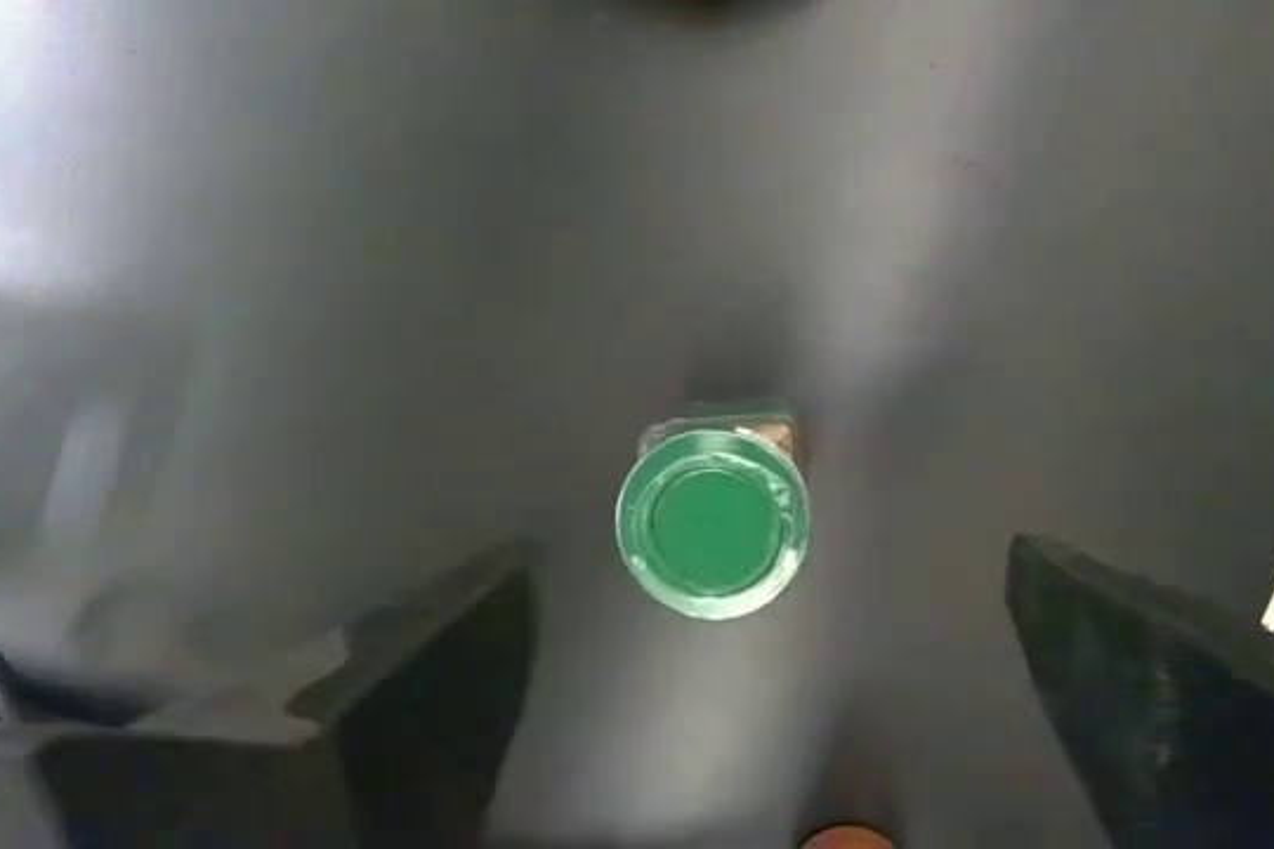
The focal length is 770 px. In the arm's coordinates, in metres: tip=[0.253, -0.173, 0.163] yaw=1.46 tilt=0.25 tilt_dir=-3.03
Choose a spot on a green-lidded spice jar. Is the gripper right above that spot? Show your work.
Green-lidded spice jar: pixel (713, 520)
Spot straight below the gripper: (772, 490)
Error right in the picture: about -0.013 m
Error up in the picture: about -0.007 m
Picture right, in the arm's axes = (cos(yaw), sin(yaw)) = (cos(1.46), sin(1.46)) = (0.111, 0.994)
Picture up, in the arm's axes = (-sin(yaw), cos(yaw)) = (-0.994, 0.111)
Move = error right * picture right + error up * picture up = -0.013 * (0.111, 0.994) + (-0.007) * (-0.994, 0.111) = (0.006, -0.014) m
Goal = tip + move = (0.253, -0.173) + (0.006, -0.014) = (0.259, -0.187) m
Distance to move = sqrt(0.006^2 + (-0.014)^2) = 0.015 m
Lined up (within 0.02 m)? 0.015 < 0.02, so yes
